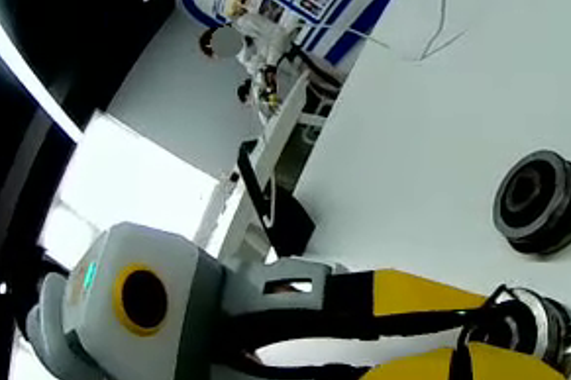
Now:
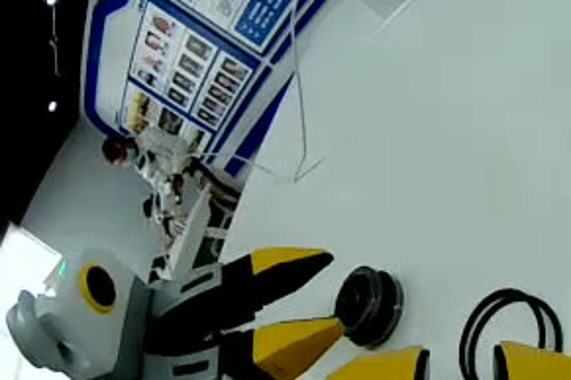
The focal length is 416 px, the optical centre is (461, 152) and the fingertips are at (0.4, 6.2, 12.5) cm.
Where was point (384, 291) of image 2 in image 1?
out of view
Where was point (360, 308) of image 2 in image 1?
[540, 204]
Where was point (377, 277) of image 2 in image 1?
[566, 166]
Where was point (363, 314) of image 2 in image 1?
[546, 211]
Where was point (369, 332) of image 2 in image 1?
[548, 236]
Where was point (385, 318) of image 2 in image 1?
out of view
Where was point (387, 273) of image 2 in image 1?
out of view
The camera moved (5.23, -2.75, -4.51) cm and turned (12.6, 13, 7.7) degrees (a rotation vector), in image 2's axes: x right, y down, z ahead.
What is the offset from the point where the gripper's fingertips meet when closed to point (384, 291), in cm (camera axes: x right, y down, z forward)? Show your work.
In image 1: out of view, so can't triangulate
Depth ~ 20.6 cm
Right of the camera ~ -4.0 cm
Down from the camera ~ 7.3 cm
From the fingertips = (right, down, depth) - fingertips = (-4.0, 7.3, 20.6) - (0.4, 6.2, 12.5) = (-4.4, 1.1, 8.1) cm
Between the fingers? no
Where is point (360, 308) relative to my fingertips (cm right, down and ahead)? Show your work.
In image 1: (540, 204)
Lens distortion: too large to triangulate
Depth ~ 20.1 cm
Right of the camera ~ -5.3 cm
Down from the camera ~ 8.1 cm
From the fingertips = (right, down, depth) - fingertips = (-5.3, 8.1, 20.1) - (0.4, 6.2, 12.5) = (-5.7, 1.9, 7.6) cm
Between the fingers? no
